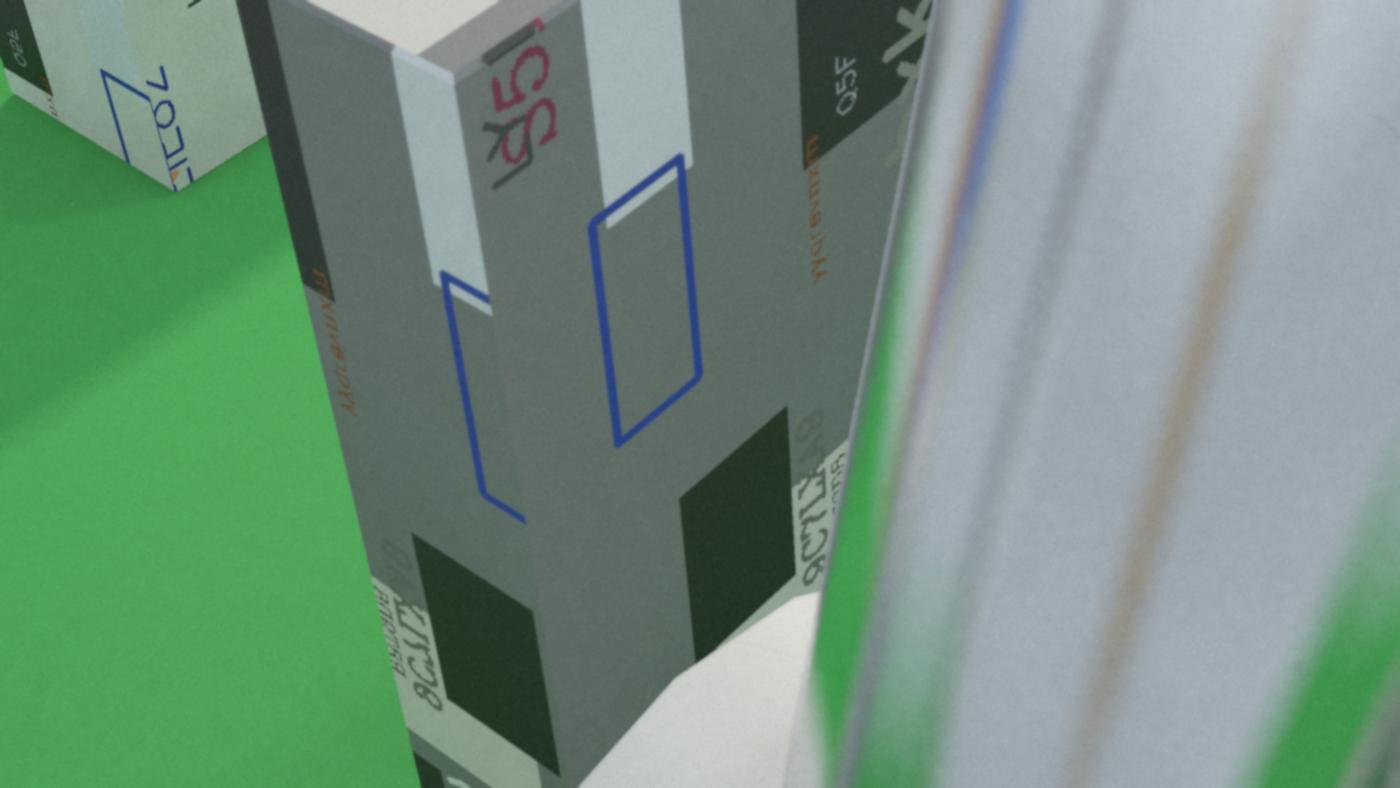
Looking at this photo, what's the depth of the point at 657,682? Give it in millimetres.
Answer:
Around 362 millimeters.
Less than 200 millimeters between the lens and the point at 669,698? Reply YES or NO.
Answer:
NO.
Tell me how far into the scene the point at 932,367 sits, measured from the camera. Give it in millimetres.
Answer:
The point at 932,367 sits about 177 millimeters away.
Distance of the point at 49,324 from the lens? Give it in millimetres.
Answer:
I'd estimate 510 millimeters.
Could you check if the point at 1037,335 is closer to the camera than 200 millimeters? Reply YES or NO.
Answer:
YES.
